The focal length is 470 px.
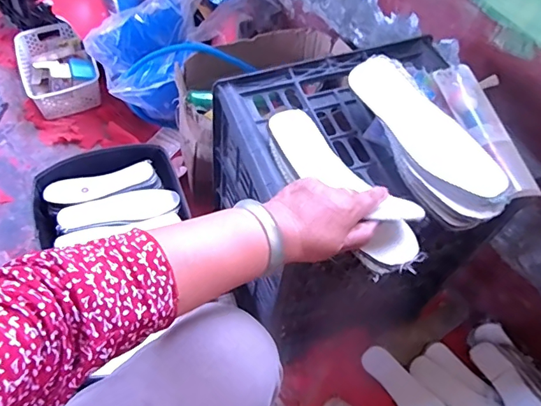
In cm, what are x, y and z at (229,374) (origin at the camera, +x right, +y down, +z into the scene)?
(-3.8, 15.4, 41.3)

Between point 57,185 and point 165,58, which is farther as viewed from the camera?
point 165,58

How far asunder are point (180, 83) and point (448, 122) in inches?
24.02

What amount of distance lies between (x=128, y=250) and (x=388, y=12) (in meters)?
0.764

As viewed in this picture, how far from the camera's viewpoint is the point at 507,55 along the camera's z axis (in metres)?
0.748

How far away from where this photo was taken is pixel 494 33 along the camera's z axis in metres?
0.757

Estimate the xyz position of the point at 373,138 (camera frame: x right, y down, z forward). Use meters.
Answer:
(0.125, -0.079, 0.610)

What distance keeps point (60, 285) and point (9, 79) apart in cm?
126.6

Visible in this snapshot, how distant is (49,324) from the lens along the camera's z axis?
0.305 m

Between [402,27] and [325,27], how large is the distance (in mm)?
270

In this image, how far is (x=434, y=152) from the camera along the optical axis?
1.854ft

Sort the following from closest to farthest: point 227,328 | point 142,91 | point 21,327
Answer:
point 21,327
point 227,328
point 142,91

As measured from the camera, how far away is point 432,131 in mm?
574

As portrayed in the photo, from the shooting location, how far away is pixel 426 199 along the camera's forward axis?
54.7 centimetres

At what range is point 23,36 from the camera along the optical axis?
130.5 cm

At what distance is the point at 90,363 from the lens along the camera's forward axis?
33.6 cm

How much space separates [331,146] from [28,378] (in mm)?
437

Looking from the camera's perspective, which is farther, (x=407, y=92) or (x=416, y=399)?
(x=416, y=399)

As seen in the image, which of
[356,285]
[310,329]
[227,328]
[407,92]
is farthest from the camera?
[310,329]

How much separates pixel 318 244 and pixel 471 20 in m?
0.533

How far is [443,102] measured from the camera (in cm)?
63.5

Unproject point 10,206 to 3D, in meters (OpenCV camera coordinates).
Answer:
(-0.637, 0.007, 1.080)

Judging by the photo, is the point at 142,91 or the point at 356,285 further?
the point at 142,91
